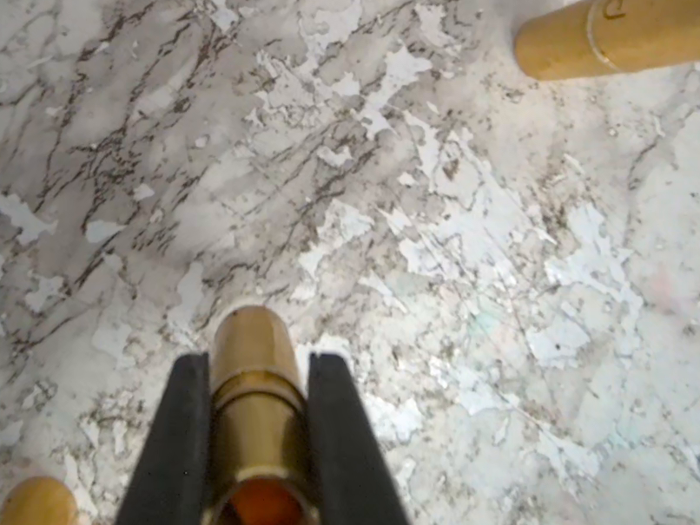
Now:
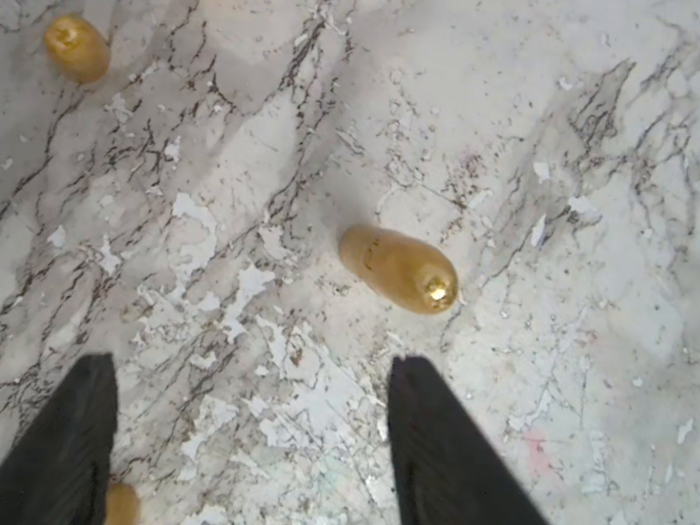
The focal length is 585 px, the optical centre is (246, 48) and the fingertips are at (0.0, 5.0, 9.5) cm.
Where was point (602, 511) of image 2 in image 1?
out of view
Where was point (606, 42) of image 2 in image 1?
out of view
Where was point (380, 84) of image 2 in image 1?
out of view
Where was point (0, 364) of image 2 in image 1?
[74, 122]
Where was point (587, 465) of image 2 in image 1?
out of view
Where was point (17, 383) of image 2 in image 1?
[94, 149]
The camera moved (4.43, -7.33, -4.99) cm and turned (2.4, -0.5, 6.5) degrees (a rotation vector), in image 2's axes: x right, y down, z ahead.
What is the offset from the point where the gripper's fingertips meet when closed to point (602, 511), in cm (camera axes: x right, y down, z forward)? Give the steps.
Same point in image 1: out of view, so can't triangulate
Estimated depth ≈ 21.2 cm
Right of the camera ≈ 12.9 cm
Down from the camera ≈ 15.8 cm
Offset = (right, down, depth) - fingertips = (12.9, 15.8, 21.2) - (0.0, 5.0, 9.5) = (12.9, 10.8, 11.7) cm
Would closing now pinch that exact spot? no
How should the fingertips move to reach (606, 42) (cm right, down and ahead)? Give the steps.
Same point in image 1: out of view, so can't triangulate
Estimated depth ≈ 24.4 cm
Right of the camera = (x - centre x) * depth / focal length = (606 - 246) * 24.4 / 585 = 15.0 cm
Down from the camera = (y - centre y) * depth / focal length = (42 - 48) * 24.4 / 585 = -0.3 cm
Offset = (right, down, depth) - fingertips = (15.0, -0.3, 24.4) - (0.0, 5.0, 9.5) = (15.0, -5.3, 14.9) cm
Would closing now pinch that exact spot? no
